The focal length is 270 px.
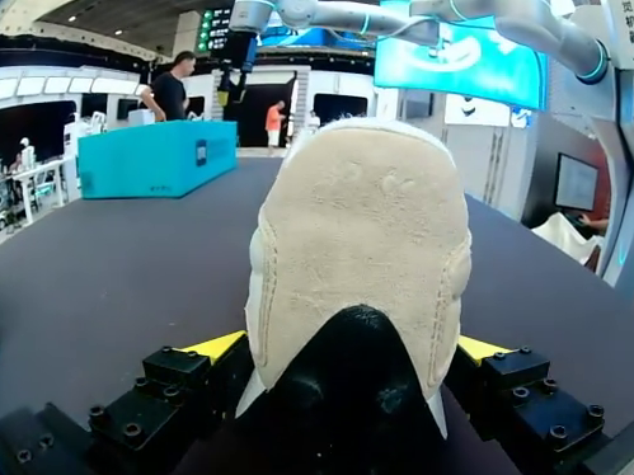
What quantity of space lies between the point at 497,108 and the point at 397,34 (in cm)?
341.4

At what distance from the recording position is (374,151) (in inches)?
2.33

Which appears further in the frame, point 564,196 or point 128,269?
point 564,196

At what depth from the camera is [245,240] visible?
11.40 inches

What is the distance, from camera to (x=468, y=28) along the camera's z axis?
992 mm

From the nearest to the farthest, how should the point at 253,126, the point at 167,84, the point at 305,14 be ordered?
the point at 305,14
the point at 167,84
the point at 253,126

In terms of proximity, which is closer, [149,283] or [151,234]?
[149,283]

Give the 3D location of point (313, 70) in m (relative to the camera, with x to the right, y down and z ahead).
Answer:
(-0.218, -4.453, 6.210)

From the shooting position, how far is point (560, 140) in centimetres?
122.6

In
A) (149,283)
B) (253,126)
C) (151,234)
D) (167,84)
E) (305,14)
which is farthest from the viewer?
(253,126)

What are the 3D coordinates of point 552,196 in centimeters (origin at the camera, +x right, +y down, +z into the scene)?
(167.8, -30.1, 137.2)

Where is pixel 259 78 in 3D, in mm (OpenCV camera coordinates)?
(-1683, -4332, 6345)

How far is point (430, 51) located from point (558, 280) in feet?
5.009

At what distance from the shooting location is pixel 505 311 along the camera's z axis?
0.178 meters

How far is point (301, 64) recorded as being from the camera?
6146mm

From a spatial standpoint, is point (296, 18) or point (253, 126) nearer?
point (296, 18)

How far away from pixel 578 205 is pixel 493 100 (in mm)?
1063

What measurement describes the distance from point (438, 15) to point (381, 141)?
31.61 inches

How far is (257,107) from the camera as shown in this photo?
6570mm

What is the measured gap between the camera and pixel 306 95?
653.8 centimetres

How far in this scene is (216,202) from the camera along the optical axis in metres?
0.425

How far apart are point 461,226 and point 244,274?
195 millimetres

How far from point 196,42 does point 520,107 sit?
25.495 ft
